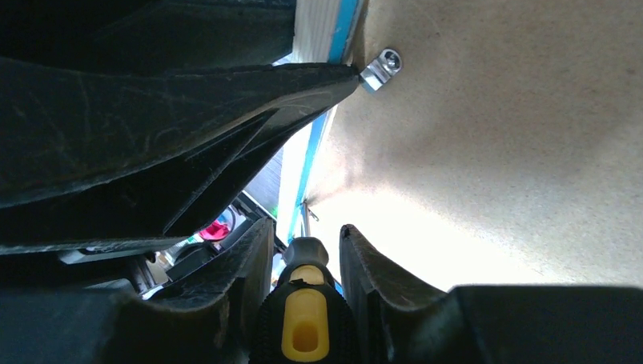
Give the depth of the spot at pixel [376, 220] relative to the camera.
(a) 155.7 cm
(b) 77.3 cm
(c) 19.0 cm
(d) 38.4 cm
-> (c)
Estimate the camera's range to the spot at pixel [178, 105].
(a) 6.7 cm
(b) 9.6 cm
(c) 3.2 cm
(d) 4.7 cm
-> (a)
Compute the norm of the vector from the spot at pixel [514, 225] to the spot at pixel [37, 34].
(a) 29.2 cm
(b) 13.6 cm
-> (b)
depth of the spot at pixel [323, 282]
(a) 5.3 cm
(b) 10.5 cm
-> (b)
Work out how far the spot at pixel [37, 34] is from the camera's viewpoint.
(a) 25.6 cm
(b) 13.0 cm
(c) 50.2 cm
(d) 6.7 cm
-> (d)
Which has the larger distance to the camera, the spot at pixel [514, 225] or the spot at pixel [136, 102]?
(a) the spot at pixel [136, 102]
(b) the spot at pixel [514, 225]
-> (b)
Give the depth of the spot at pixel [158, 109] relative to the camera.
(a) 3.5 cm
(b) 20.6 cm
(c) 6.3 cm
(d) 11.4 cm
-> (c)
